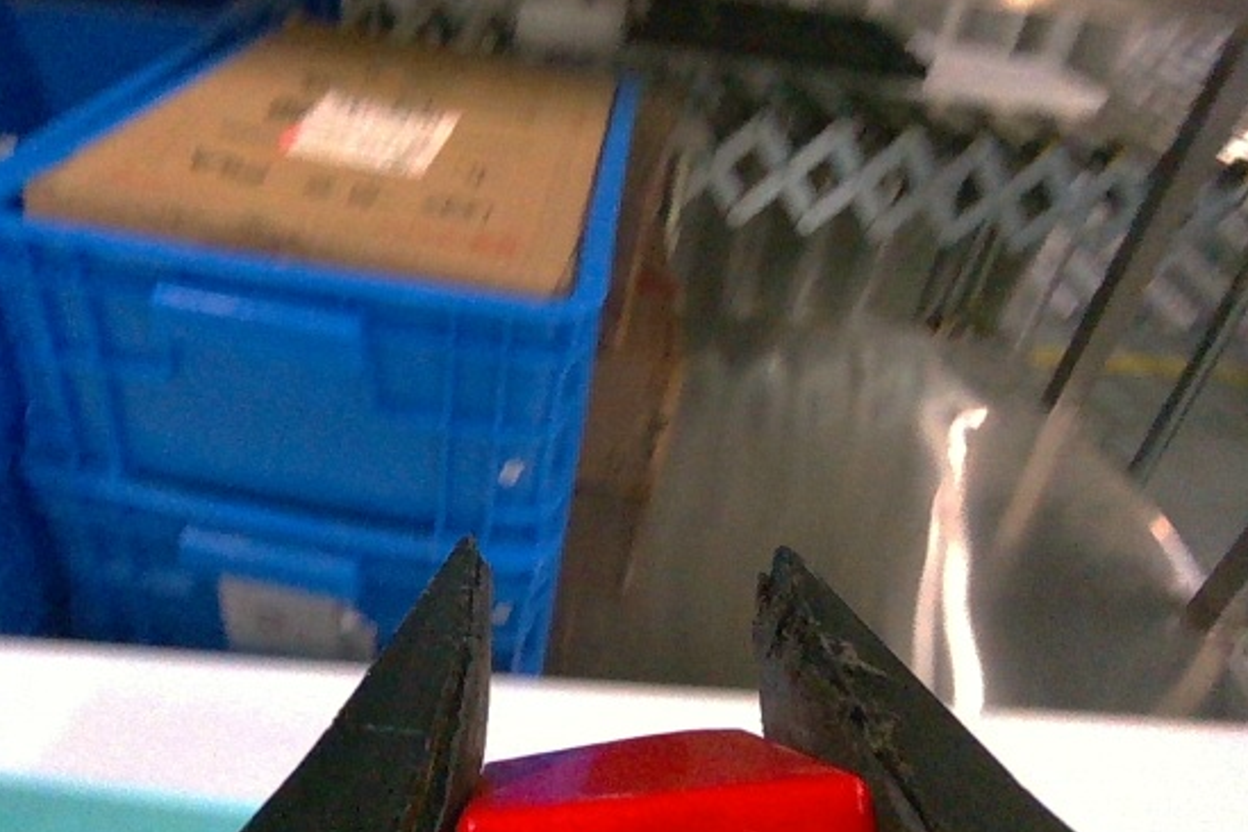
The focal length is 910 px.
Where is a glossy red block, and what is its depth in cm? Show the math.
Position in the image: (662, 814)
Edges: (469, 809), (871, 809)
Size in the image = 871 - 469 = 402 px
True size: about 3.2 cm
Distance from the camera = focal length * true size / size in the image = 910 * 3.2 / 402 = 7.2 cm
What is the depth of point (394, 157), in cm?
58.3
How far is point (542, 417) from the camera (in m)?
0.465
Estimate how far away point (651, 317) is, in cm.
101.3
